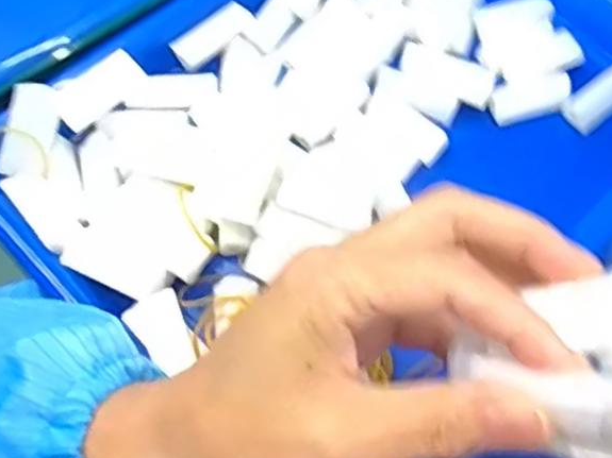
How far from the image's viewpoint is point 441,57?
394mm

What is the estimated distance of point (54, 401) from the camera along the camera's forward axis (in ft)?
0.81

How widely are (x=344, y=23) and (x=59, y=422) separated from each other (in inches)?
10.28

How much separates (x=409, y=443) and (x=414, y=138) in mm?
209

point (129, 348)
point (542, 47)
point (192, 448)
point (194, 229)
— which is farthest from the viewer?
point (542, 47)

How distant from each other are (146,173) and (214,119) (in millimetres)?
45

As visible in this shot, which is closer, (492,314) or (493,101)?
(492,314)

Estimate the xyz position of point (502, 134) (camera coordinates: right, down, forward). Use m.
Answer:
(0.108, -0.052, 0.382)

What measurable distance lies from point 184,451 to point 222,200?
0.511ft

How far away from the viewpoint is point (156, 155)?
36.6 centimetres

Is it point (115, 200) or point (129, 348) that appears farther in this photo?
point (115, 200)

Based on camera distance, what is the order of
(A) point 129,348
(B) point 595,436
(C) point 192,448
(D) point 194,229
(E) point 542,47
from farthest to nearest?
(E) point 542,47, (D) point 194,229, (A) point 129,348, (C) point 192,448, (B) point 595,436

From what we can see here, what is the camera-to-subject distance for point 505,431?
0.647 ft

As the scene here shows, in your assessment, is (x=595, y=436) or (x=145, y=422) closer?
(x=595, y=436)

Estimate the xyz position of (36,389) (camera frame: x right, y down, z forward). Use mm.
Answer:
(-85, 51, 246)

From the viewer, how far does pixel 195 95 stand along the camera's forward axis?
0.38 metres

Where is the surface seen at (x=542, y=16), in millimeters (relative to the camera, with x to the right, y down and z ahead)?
(138, -125, 403)

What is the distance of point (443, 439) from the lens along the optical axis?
0.20 meters

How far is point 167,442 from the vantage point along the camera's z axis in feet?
0.73

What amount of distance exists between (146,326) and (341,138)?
13.2cm

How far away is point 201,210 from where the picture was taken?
351 millimetres

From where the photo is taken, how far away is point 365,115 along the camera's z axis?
15.06 inches

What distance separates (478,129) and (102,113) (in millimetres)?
195
